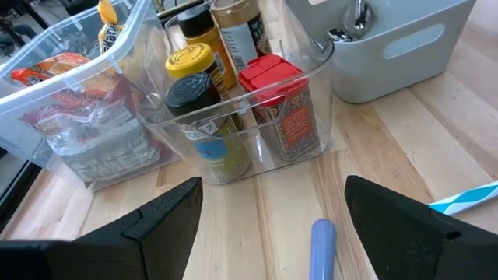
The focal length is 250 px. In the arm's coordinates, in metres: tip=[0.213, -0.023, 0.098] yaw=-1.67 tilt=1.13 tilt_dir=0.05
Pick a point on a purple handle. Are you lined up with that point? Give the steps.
Purple handle: at (323, 249)
Spot straight below the gripper: (309, 265)
Error right in the picture: about 0.012 m
Error up in the picture: about 0.010 m
Picture right, in the arm's axes = (cos(yaw), sin(yaw)) = (cos(-1.67), sin(-1.67)) = (-0.099, -0.995)
Picture up, in the arm's axes = (-sin(yaw), cos(yaw)) = (0.995, -0.099)
Move = error right * picture right + error up * picture up = 0.012 * (-0.099, -0.995) + 0.010 * (0.995, -0.099) = (0.009, -0.013) m
Target = tip + move = (0.213, -0.023) + (0.009, -0.013) = (0.222, -0.036) m
Distance to move = sqrt(0.009^2 + (-0.013)^2) = 0.016 m
Lined up (within 0.02 m)? 0.016 < 0.02, so yes
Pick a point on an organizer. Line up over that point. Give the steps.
Organizer: at (260, 146)
Spot straight below the gripper: (309, 265)
Error right in the picture: about -0.027 m
Error up in the picture: about 0.100 m
Picture right, in the arm's axes = (cos(yaw), sin(yaw)) = (cos(-1.67), sin(-1.67)) = (-0.099, -0.995)
Picture up, in the arm's axes = (-sin(yaw), cos(yaw)) = (0.995, -0.099)
Move = error right * picture right + error up * picture up = -0.027 * (-0.099, -0.995) + 0.100 * (0.995, -0.099) = (0.102, 0.017) m
Target = tip + move = (0.213, -0.023) + (0.102, 0.017) = (0.315, -0.006) m
Distance to move = sqrt(0.102^2 + 0.017^2) = 0.103 m
Lined up already (within 0.02 m)? 0.103 >= 0.02, so no
